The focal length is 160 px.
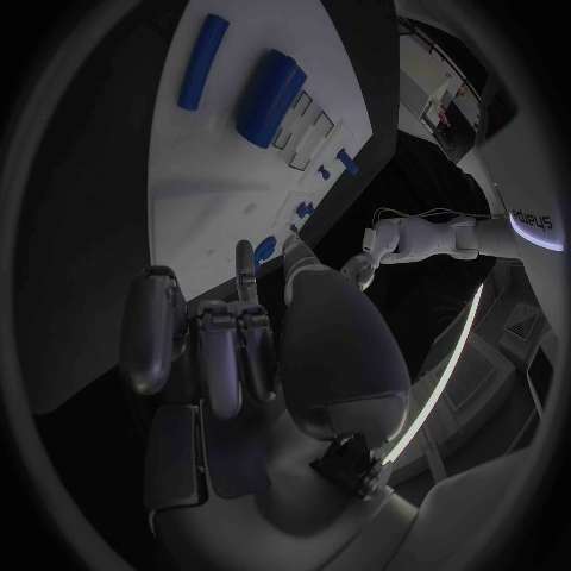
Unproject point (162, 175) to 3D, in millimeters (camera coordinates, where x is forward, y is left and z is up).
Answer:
(97, 97, 71)

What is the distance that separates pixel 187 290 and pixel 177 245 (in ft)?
0.377

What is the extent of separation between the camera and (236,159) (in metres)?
0.142

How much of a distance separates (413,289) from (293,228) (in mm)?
1166

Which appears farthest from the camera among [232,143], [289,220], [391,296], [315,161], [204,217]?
[391,296]

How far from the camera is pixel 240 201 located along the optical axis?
0.645 ft

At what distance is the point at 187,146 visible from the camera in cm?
9.6

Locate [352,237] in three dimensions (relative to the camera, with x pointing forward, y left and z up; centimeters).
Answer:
(98.8, -47.7, 25.4)

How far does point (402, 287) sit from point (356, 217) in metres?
0.542

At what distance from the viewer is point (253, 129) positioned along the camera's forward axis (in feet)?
0.325

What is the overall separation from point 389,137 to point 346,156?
0.299 meters

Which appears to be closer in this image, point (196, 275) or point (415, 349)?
point (196, 275)

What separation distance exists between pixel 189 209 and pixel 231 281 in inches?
10.23

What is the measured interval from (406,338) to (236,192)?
1.412 m

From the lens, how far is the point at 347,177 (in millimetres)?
402

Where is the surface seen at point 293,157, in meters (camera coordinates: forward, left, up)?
(0.173, -0.015, 0.125)

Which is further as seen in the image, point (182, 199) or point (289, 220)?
point (289, 220)

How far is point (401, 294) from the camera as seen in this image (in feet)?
3.231

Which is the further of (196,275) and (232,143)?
(196,275)

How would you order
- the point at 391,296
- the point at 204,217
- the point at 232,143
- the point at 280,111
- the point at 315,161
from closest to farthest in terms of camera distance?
the point at 280,111, the point at 232,143, the point at 204,217, the point at 315,161, the point at 391,296

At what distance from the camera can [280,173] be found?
0.680 feet

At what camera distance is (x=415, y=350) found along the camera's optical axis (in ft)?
3.349

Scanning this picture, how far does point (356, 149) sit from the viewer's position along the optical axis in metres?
0.286
